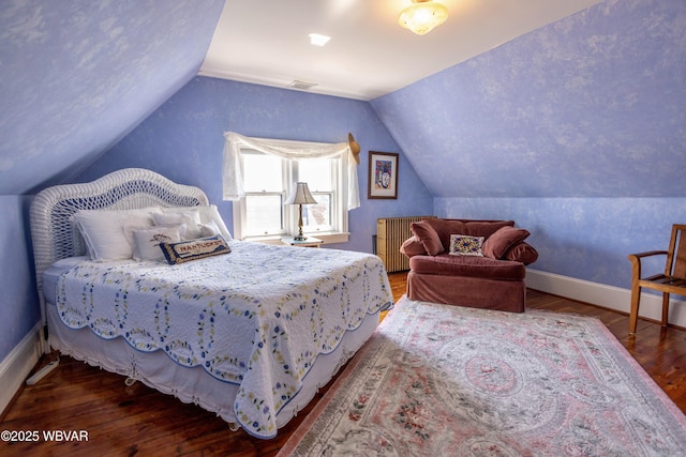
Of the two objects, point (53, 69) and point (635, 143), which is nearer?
point (53, 69)

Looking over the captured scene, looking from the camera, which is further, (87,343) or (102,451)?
(87,343)

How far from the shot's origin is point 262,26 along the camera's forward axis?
8.54 feet

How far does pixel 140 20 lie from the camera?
63.7 inches

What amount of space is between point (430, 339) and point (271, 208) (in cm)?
250

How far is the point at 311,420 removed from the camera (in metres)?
1.82

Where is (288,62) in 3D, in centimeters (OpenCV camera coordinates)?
(-53, -164, 337)

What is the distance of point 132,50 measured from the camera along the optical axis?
5.97ft

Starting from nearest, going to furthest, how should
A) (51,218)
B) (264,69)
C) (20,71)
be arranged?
(20,71), (51,218), (264,69)

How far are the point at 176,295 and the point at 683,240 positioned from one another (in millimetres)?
4043

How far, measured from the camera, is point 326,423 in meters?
1.79

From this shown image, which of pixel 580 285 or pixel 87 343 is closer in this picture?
pixel 87 343

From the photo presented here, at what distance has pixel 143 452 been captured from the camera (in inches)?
62.6

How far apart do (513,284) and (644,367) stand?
116 cm

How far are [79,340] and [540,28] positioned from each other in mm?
4034

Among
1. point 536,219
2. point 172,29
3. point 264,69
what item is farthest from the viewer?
point 536,219

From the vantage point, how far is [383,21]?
2.53m

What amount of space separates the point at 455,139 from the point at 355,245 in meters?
1.94

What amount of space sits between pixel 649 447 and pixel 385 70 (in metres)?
3.46

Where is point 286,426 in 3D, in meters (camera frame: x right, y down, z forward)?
(-0.30, 1.04, 1.79)

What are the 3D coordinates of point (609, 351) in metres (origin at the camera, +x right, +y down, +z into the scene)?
(2.01, 0.93, 2.58)

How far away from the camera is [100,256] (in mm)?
2480

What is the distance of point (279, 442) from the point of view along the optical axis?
167 centimetres
